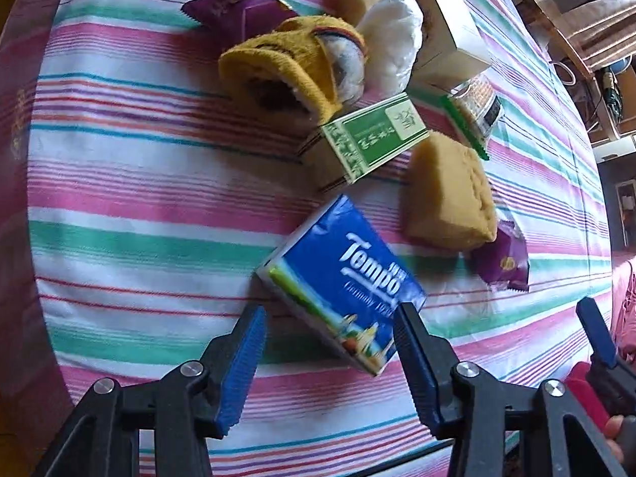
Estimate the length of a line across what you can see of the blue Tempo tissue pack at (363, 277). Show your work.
Real span: about 5.1 cm
Endpoints: (312, 327), (391, 251)
Span in the image = sqrt((391 - 312)^2 + (327 - 251)^2) = 110 px
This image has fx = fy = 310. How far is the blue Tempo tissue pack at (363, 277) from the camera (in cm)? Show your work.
Depth = focal length * real span / span in the image = 310 * 5.1 / 110 = 14.4 cm
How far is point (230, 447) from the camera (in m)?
0.115
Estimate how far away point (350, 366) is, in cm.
15.4
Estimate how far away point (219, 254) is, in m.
0.134
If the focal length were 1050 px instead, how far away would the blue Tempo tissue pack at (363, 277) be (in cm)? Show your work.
Depth = focal length * real span / span in the image = 1050 * 5.1 / 110 = 48.7 cm
